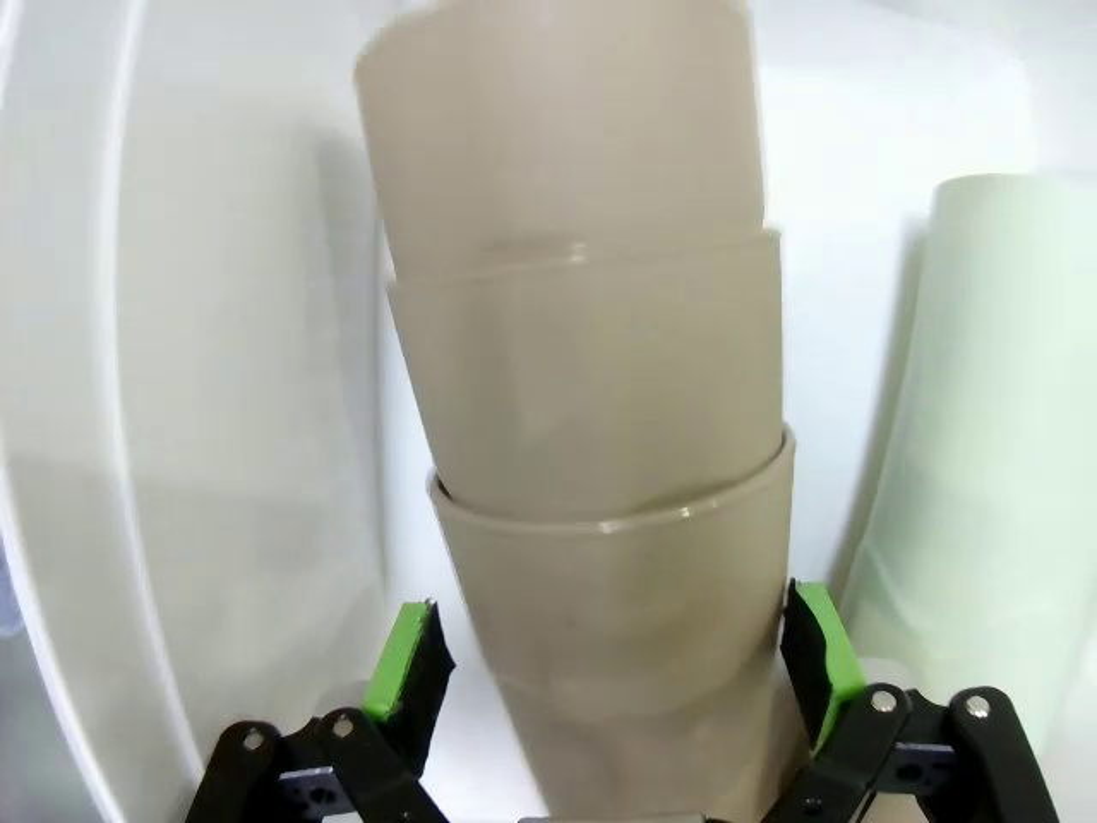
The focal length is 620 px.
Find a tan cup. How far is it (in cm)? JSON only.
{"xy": [595, 390], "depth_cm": 9.6}
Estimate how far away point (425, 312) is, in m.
0.105
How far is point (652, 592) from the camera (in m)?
0.105
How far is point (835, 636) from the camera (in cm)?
10.6
